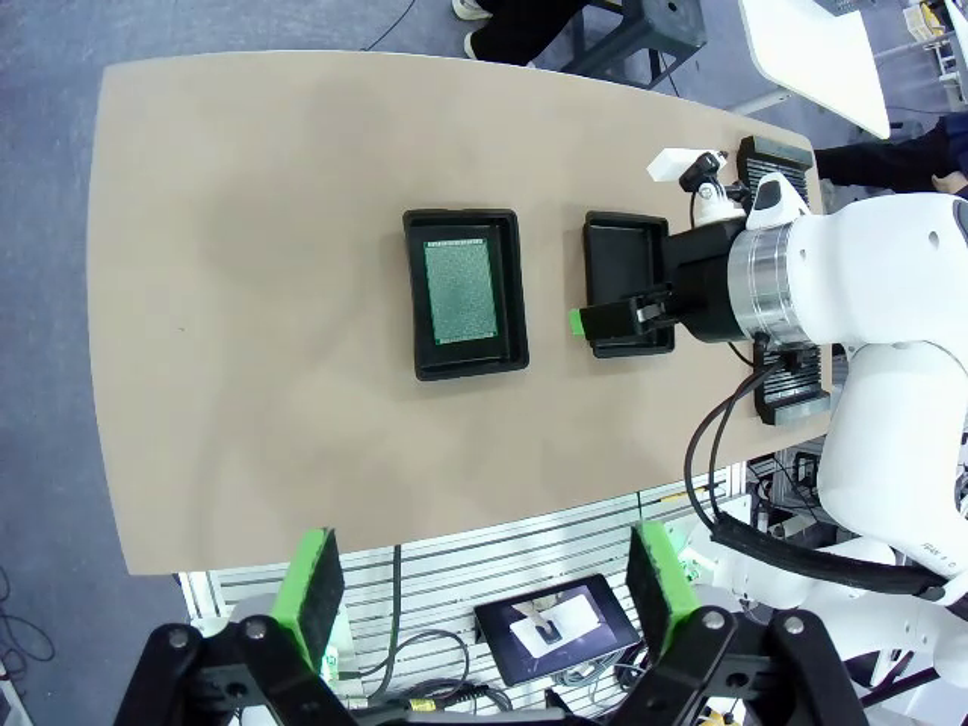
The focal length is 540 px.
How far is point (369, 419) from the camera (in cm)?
60.6
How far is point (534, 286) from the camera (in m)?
0.674
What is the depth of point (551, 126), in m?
0.668
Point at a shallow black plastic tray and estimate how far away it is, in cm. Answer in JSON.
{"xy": [495, 354], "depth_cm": 65.7}
